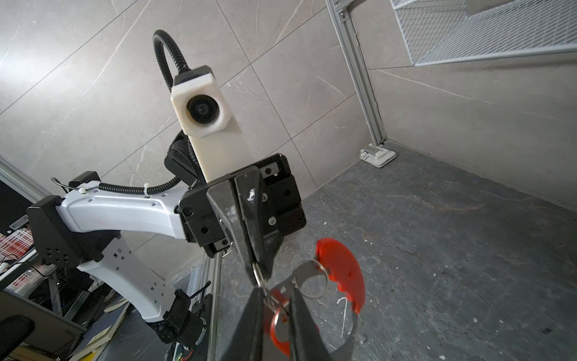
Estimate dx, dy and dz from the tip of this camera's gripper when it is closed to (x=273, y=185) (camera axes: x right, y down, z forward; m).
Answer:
(-0.002, -0.047, 0.090)

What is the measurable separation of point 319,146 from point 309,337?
71.3 centimetres

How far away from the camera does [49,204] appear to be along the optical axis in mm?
281

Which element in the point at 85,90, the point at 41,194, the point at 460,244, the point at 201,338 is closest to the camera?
the point at 460,244

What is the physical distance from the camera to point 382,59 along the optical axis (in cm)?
55.7

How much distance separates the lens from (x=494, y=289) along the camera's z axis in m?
0.30

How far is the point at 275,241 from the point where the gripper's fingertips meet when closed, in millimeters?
68

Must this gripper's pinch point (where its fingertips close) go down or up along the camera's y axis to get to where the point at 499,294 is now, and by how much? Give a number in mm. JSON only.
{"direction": "down", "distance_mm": 103}

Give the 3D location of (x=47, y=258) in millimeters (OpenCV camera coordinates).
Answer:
(-359, 114, 317)

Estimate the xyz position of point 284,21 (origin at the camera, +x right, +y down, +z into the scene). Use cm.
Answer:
(2.5, -42.7, 57.8)

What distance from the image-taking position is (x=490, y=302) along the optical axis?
0.29m

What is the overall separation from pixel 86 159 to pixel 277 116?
600mm

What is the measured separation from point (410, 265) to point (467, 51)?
32.9cm

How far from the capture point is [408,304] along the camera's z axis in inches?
13.50

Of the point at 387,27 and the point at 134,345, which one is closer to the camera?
the point at 387,27

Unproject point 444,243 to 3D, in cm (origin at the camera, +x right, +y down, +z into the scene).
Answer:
(31.8, 11.0, 37.9)

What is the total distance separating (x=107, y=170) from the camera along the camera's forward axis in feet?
2.10

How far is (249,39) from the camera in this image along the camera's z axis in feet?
1.90

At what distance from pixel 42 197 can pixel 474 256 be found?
1.09 meters

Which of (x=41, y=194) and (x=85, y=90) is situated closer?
(x=85, y=90)

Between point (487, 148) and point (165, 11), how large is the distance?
2.642 ft

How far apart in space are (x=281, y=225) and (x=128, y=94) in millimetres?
635

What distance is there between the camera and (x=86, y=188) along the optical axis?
1.037 ft

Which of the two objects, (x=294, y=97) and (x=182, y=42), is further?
(x=294, y=97)

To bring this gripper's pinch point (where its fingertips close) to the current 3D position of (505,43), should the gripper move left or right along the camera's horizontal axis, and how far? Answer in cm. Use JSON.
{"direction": "right", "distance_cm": 24.7}

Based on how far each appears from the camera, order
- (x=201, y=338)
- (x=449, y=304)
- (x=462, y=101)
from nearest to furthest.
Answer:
(x=449, y=304)
(x=462, y=101)
(x=201, y=338)

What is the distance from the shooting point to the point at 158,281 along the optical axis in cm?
45.4
